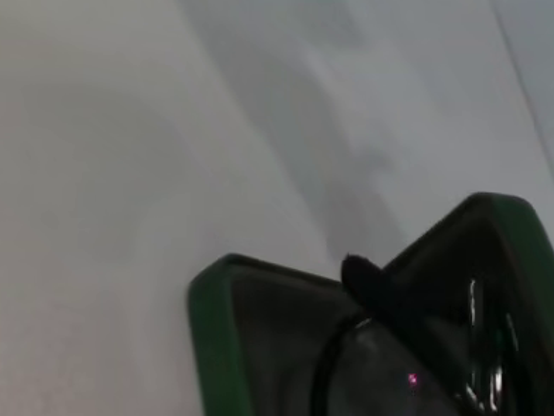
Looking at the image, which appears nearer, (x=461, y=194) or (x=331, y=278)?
(x=331, y=278)

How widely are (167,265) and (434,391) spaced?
0.249 feet

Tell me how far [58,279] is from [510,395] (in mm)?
110

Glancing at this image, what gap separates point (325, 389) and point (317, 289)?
3.2 centimetres

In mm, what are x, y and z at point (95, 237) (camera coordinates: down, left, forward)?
(7, 45, 214)

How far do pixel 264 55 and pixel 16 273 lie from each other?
158 millimetres

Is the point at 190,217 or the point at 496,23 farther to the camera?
the point at 496,23

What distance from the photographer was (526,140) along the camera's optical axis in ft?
1.628

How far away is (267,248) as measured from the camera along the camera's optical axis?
10.45 inches

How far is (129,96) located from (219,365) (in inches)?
3.36

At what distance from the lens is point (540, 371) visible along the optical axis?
204 mm

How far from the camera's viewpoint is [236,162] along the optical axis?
10.82 inches

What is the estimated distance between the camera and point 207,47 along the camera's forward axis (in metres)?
0.294

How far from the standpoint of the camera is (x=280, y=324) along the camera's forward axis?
0.235 meters

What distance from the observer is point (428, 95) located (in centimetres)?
42.6

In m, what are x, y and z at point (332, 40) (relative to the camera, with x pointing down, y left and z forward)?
(-0.074, -0.025, 0.373)

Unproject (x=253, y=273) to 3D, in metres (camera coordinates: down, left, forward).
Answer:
(0.018, 0.006, 0.236)

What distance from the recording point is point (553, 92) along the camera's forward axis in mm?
514

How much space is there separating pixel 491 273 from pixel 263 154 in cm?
9.6

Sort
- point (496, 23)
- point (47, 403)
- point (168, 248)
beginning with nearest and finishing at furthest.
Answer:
point (47, 403)
point (168, 248)
point (496, 23)

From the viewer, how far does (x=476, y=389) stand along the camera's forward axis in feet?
0.696

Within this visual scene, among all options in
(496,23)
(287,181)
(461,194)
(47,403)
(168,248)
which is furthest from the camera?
(496,23)
